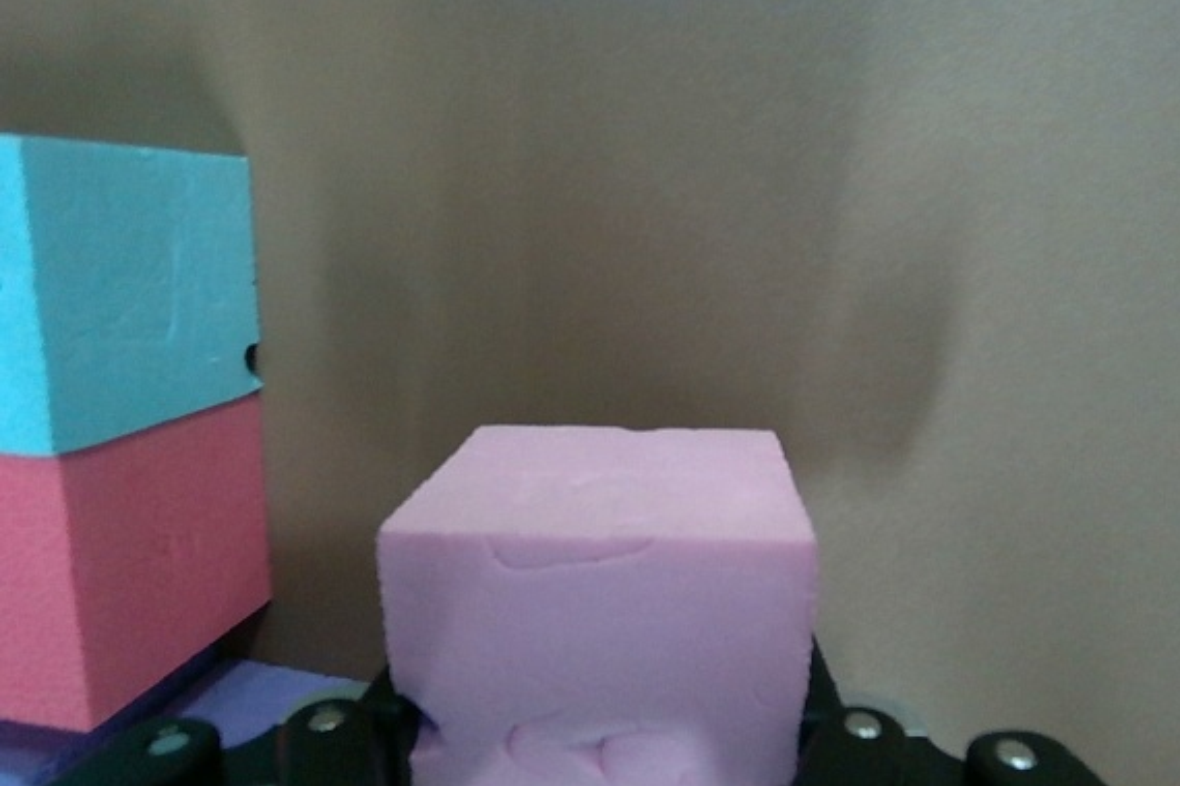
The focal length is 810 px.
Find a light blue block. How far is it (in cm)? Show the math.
Pixel: (127, 240)
Opposite edges: (130, 147), (130, 431)
Size in the image = 431 − 147 = 284 px
Actual size ≈ 5.8 cm
Depth = focal length × actual size / size in the image = 810 × 5.8 / 284 = 16.5 cm
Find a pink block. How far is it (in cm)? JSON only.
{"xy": [135, 534], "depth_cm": 17.1}
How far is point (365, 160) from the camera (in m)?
0.19
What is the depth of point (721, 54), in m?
0.17
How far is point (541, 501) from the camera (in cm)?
12.1
